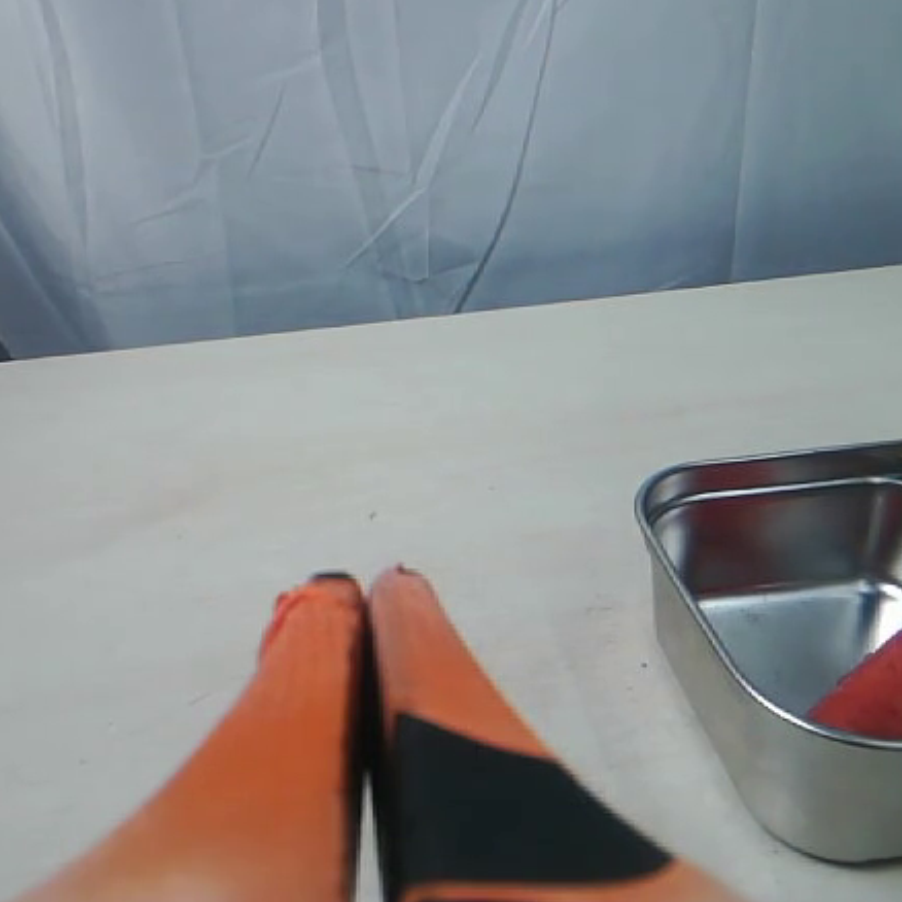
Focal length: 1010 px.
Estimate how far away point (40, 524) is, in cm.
51.9
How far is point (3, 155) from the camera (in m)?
0.74
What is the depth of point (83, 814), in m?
0.36
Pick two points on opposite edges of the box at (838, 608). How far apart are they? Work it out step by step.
Real size ≈ 15.9 cm
Opposite edges: (822, 450), (864, 864)
Size in the image = √((864 - 822)² + (864 - 450)²) = 416 px
